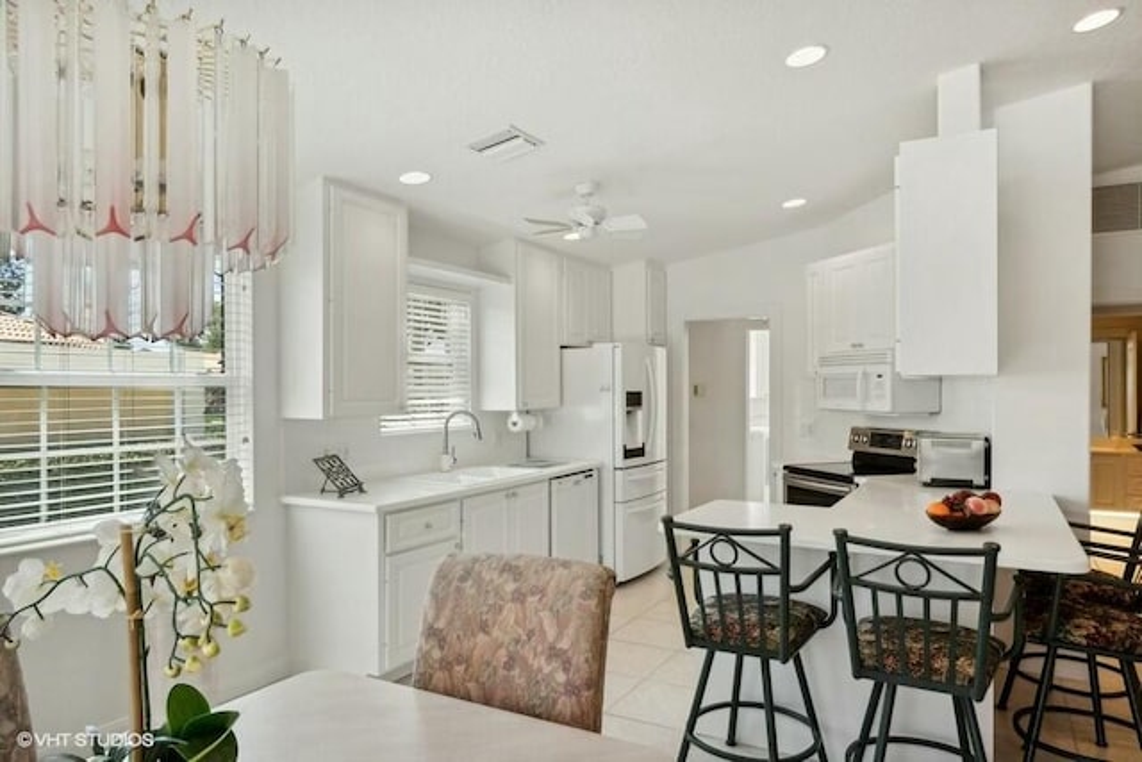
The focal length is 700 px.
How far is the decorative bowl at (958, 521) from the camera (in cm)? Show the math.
Opposite edges: (926, 516), (999, 516)
True span ≈ 24.9 cm
Span in pixels = 999 − 926 = 73 px
Depth = focal length × true span ÷ span in pixels = 700 × 24.9 ÷ 73 = 238.8 cm
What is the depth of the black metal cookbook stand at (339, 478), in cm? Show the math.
Opposite edges: (332, 453), (342, 498)
True span ≈ 23.8 cm
Span in pixels = √((342 − 332)² + (498 − 453)²) = 46 px
Depth = focal length × true span ÷ span in pixels = 700 × 23.8 ÷ 46 = 362.2 cm
